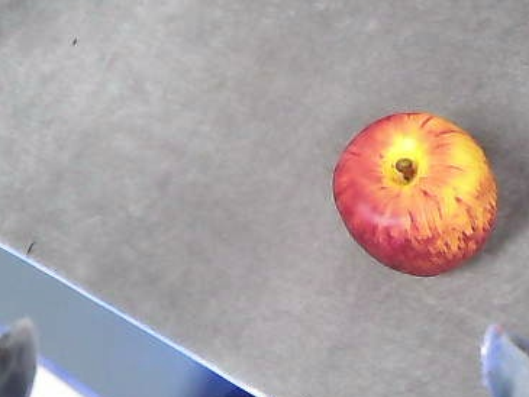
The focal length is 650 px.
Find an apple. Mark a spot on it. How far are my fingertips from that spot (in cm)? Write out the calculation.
Where the fingertips would meet: pixel (264, 344), depth: about 13.4 cm
Apple: pixel (416, 191), depth: about 27.5 cm
Forward = object depth - fingertip depth = 27.5 - 13.4 = 14.1 cm
Right of the fingertips: about 6.4 cm
Down from the fingertips: about -3.7 cm
Total distance = sqrt(forward^2 + right^2 + down^2) = sqrt(14.1^2 + 6.4^2 + (-3.7)^2) = 15.9 cm
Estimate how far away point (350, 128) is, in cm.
37.2
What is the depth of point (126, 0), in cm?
47.9
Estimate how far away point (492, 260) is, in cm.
31.8
